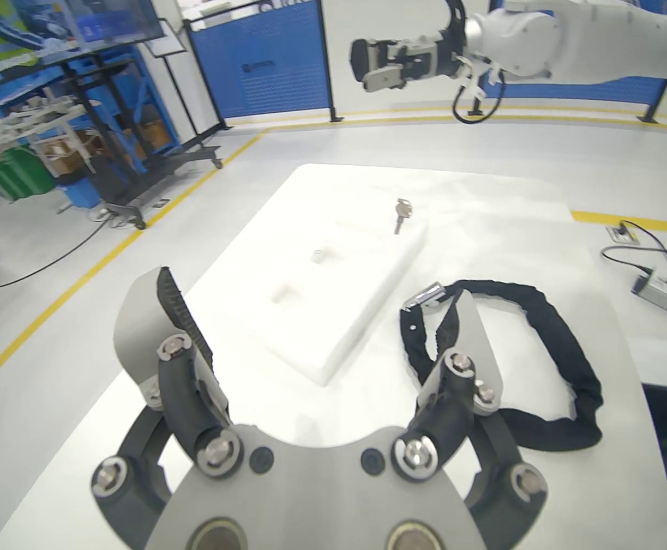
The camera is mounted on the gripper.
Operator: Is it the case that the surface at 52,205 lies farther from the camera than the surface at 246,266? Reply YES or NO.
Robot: YES
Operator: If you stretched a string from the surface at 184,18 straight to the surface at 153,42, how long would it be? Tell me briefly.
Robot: Somewhere around 1.00 m.
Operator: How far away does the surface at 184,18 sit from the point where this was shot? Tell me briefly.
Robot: Approximately 2.51 m.
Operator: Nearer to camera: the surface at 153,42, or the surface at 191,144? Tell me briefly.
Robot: The surface at 153,42.
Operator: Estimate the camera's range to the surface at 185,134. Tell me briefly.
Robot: Roughly 2.74 m.
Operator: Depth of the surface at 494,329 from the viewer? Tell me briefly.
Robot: 0.33 m from the camera.
